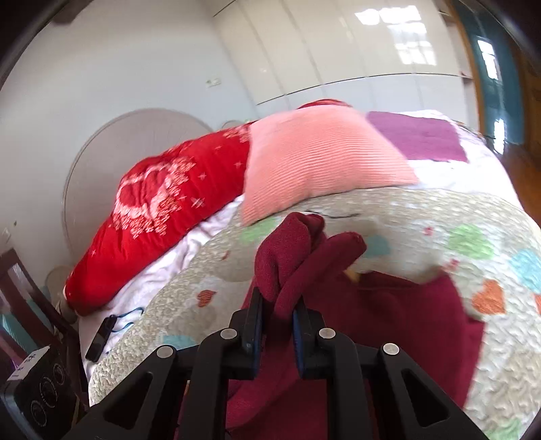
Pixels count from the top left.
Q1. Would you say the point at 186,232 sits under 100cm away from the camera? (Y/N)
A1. Y

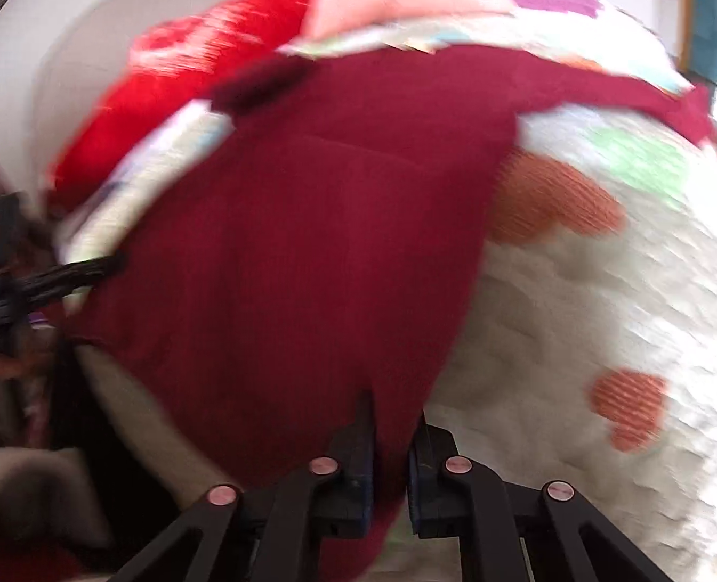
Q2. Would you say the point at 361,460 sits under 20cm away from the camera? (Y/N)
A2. Y

